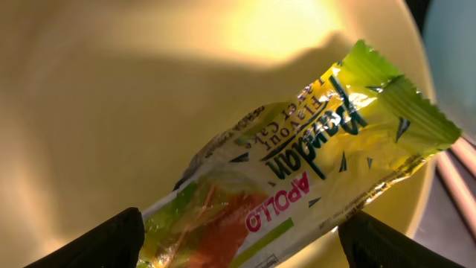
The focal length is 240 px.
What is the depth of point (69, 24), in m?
0.10
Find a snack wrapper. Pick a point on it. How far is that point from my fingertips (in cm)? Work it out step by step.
Where the fingertips would meet: pixel (237, 220), depth: about 9.5 cm
Snack wrapper: pixel (285, 175), depth: about 9.0 cm
Ahead = object depth - fingertip depth = 9.0 - 9.5 = -0.5 cm
Right of the fingertips: about 1.8 cm
Down from the fingertips: about -1.8 cm
Distance = sqrt(ahead^2 + right^2 + down^2) = sqrt((-0.5)^2 + 1.8^2 + (-1.8)^2) = 2.6 cm
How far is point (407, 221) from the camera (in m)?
0.09
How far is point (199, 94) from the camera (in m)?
0.10
